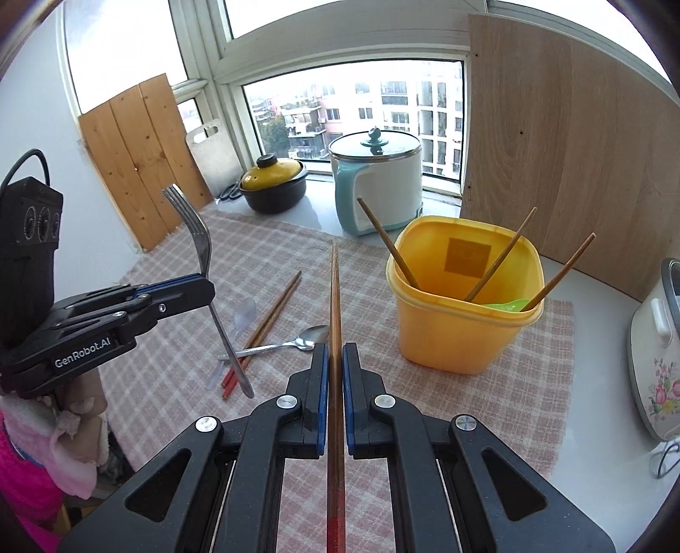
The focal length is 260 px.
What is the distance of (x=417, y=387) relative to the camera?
273 mm

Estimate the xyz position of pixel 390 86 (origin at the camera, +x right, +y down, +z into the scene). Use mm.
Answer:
(122, -435, 449)

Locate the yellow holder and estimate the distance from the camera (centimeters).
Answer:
(462, 314), 17.9 centimeters

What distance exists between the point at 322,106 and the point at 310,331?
0.57 metres

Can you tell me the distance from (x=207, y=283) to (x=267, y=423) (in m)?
0.11

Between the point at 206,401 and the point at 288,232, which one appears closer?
the point at 206,401

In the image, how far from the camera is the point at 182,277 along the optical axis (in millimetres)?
156

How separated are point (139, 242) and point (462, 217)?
78.1 cm

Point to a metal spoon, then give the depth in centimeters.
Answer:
[293, 342], 34.1 centimeters

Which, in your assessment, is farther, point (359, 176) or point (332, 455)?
point (359, 176)

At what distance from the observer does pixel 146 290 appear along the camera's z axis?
0.13 meters

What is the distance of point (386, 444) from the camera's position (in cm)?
6.5

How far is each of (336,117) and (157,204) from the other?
0.53 m

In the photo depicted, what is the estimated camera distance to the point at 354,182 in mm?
381

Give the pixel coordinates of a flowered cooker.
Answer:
(656,357)

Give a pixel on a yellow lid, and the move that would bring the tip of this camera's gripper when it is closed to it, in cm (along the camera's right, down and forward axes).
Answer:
(276, 172), offset (-13.2, -28.1, 40.2)

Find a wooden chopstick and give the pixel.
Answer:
(334,297)

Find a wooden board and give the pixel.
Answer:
[565, 140]

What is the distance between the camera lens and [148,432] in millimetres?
262

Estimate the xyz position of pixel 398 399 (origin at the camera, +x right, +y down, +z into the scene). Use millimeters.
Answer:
(21, 39, 79)

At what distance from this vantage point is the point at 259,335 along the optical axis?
35.4 centimetres

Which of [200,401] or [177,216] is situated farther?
[177,216]

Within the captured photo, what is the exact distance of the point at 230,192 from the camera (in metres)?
0.71
